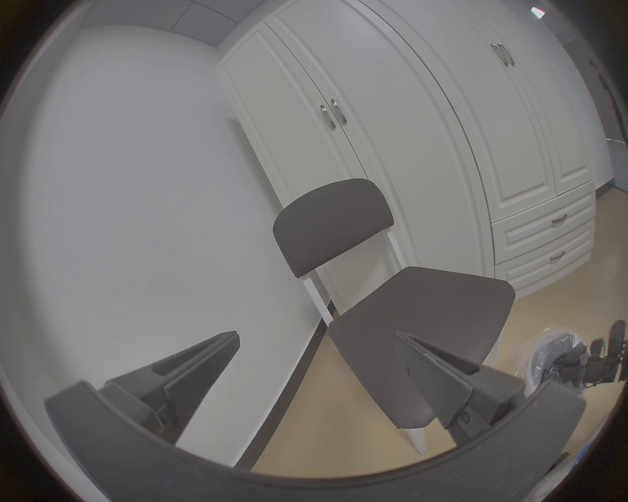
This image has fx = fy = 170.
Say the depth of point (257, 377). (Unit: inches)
approximately 23.6 in
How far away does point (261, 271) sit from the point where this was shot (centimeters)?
approximately 82.5 cm
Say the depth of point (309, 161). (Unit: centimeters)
approximately 63.9 cm
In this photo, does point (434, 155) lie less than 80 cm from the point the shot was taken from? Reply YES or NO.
YES
